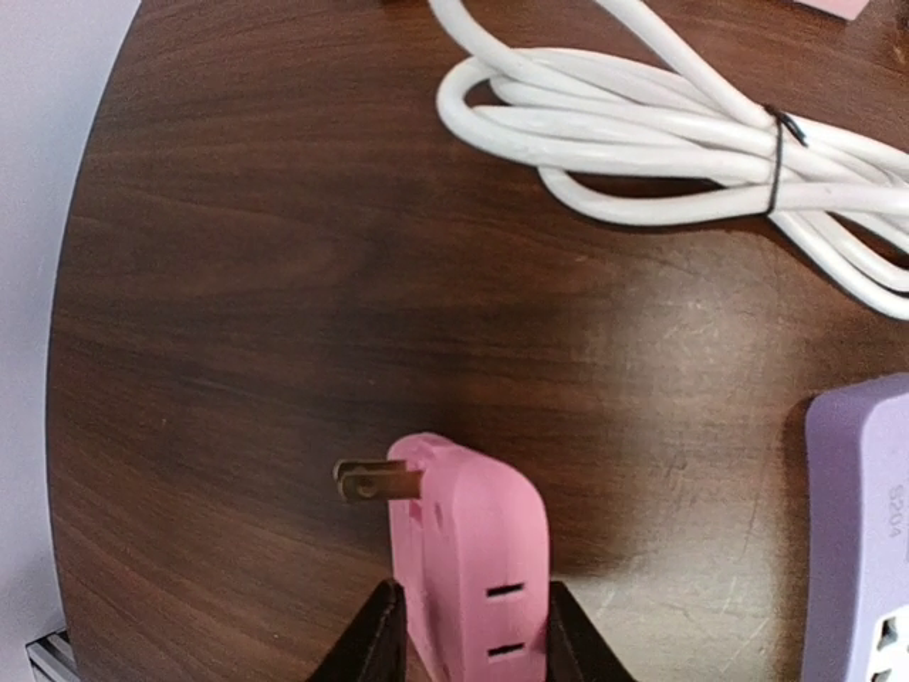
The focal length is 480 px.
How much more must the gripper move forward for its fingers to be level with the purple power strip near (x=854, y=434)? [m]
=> 0.012 metres
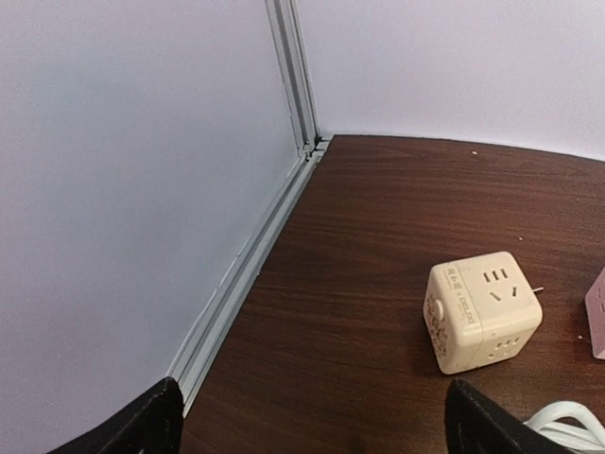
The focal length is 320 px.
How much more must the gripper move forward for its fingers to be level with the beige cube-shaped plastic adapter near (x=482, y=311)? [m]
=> 0.061 metres
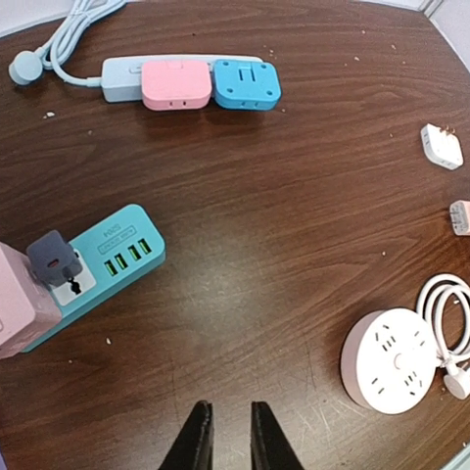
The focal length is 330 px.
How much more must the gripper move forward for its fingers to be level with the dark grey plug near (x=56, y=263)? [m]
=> 0.114 metres
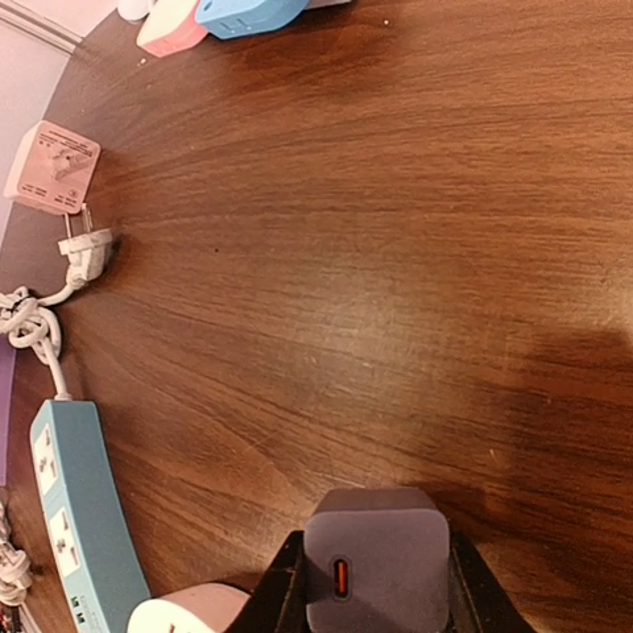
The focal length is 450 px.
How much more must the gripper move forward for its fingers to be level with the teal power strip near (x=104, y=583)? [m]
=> 0.035 metres
